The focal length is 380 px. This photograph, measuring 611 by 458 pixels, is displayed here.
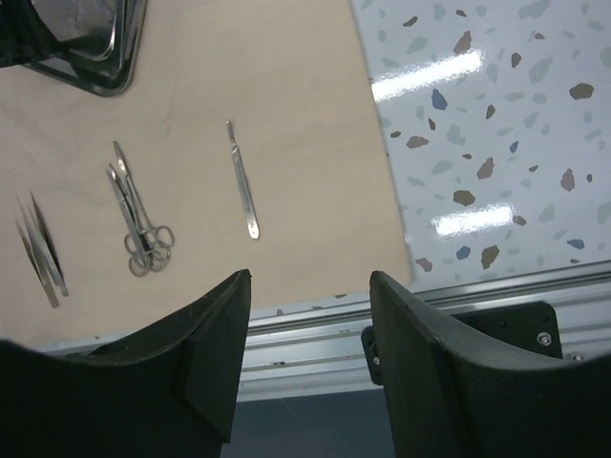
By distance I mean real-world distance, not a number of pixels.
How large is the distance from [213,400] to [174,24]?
1.405 ft

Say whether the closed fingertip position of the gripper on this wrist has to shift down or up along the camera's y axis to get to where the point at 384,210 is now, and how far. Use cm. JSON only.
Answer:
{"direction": "up", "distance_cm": 4.4}

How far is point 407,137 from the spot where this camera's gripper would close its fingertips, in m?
0.272

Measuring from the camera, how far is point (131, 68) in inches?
16.53

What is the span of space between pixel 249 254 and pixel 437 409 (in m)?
0.384

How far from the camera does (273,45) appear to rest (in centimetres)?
38.4

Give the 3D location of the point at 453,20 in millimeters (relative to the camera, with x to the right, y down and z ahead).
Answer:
(131, -199, 345)

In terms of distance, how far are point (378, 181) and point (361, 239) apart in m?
0.064

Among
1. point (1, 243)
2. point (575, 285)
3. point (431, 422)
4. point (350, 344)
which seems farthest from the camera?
point (1, 243)

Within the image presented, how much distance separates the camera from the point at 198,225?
44.7cm

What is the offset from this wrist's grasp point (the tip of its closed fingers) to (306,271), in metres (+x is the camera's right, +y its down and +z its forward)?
(-0.006, 0.024, 0.280)

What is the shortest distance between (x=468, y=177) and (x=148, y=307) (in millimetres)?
418

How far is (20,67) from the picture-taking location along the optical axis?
1.494ft

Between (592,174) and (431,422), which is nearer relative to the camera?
(431,422)

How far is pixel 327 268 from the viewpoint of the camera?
42.3cm

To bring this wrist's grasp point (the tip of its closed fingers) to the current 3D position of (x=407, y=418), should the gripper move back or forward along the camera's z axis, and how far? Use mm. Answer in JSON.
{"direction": "back", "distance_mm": 57}

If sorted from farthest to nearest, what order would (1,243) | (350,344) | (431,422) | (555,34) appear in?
(1,243), (350,344), (555,34), (431,422)

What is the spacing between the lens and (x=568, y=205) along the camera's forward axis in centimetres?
35.7

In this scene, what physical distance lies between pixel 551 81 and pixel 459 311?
0.785ft

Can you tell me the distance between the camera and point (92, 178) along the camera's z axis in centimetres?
46.7

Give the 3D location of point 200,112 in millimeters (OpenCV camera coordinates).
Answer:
(-125, -136, 416)

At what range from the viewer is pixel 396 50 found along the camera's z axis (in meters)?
0.361

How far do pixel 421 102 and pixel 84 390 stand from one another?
378 millimetres

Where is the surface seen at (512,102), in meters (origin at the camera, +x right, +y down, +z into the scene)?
(0.187, -0.124, 0.349)

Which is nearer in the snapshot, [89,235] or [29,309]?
[89,235]

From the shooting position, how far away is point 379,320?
0.420 ft
